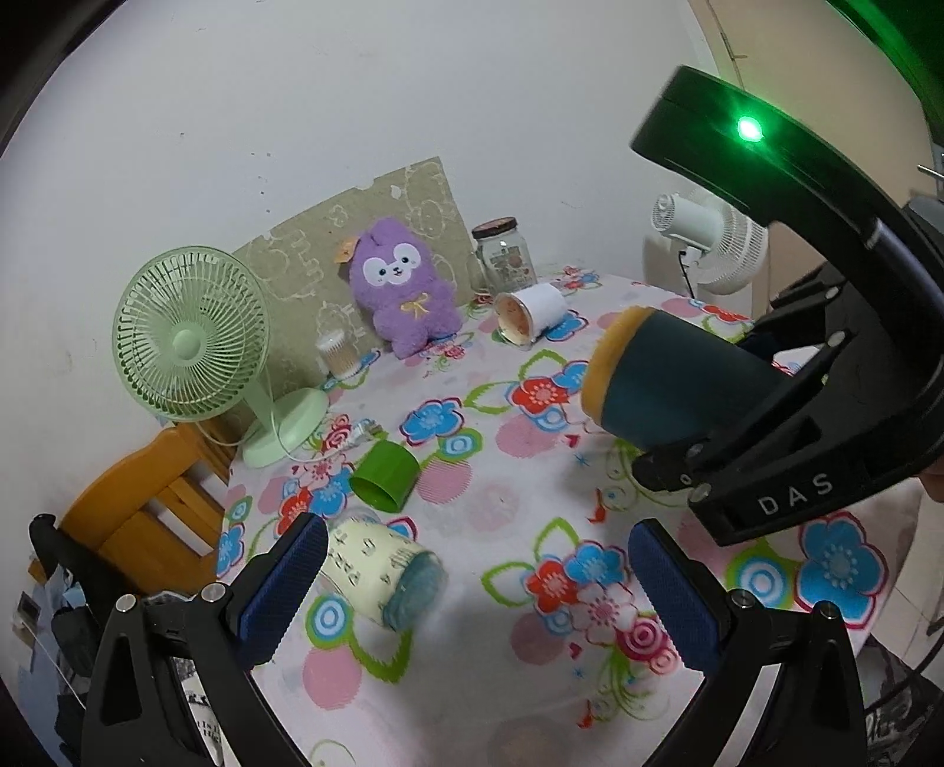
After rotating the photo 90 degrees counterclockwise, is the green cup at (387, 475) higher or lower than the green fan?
Higher.
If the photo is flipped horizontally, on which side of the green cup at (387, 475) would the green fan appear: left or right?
Right.
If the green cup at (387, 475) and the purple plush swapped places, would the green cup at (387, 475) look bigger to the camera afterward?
No.
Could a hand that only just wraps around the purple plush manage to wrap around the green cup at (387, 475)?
Yes.
